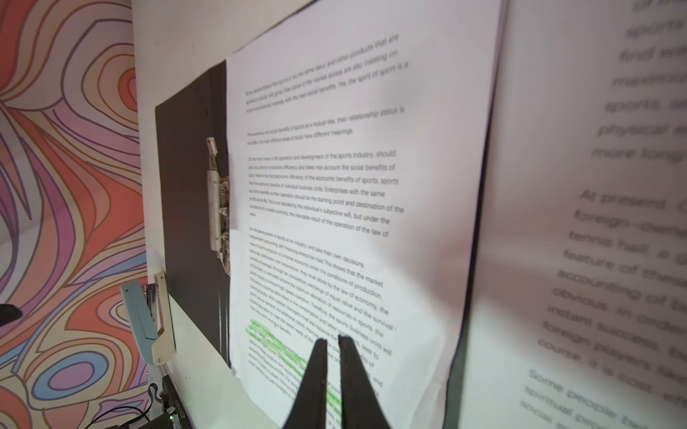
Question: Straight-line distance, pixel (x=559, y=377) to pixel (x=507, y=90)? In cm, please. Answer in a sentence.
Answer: They're about 9.9 cm apart.

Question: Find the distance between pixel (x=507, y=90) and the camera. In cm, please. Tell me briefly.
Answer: 8.8 cm.

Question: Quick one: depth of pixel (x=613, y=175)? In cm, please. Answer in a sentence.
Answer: Pixel (x=613, y=175) sits about 7.3 cm away.

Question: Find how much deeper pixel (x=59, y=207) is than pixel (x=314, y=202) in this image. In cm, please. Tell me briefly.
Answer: Roughly 34.2 cm farther from the camera.

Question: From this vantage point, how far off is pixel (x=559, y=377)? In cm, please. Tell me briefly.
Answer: Somewhere near 8.5 cm.

